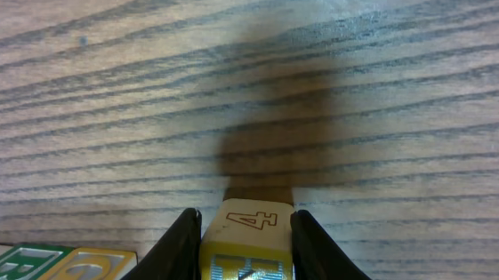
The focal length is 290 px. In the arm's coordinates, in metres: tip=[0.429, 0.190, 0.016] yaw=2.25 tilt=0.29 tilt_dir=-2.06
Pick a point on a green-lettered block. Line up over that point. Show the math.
Green-lettered block: pixel (28, 260)
Where the gripper would land: (255, 224)
Offset right in the picture ≈ -0.100 m
Offset up in the picture ≈ -0.032 m
Picture right, in the arm's axes = (cos(yaw), sin(yaw)) = (cos(2.25), sin(2.25)) = (-0.628, 0.778)
Picture up, in the arm's axes = (-sin(yaw), cos(yaw)) = (-0.778, -0.628)
Move = offset right × picture right + offset up × picture up = -0.100 × (-0.628, 0.778) + (-0.032) × (-0.778, -0.628) = (0.088, -0.058) m
New position = tip + move = (0.429, 0.190) + (0.088, -0.058) = (0.517, 0.132) m
Distance to move = √(0.088² + (-0.058)²) = 0.105 m
Lined up before moving (within 0.02 m)? 0.105 ≥ 0.02, so no
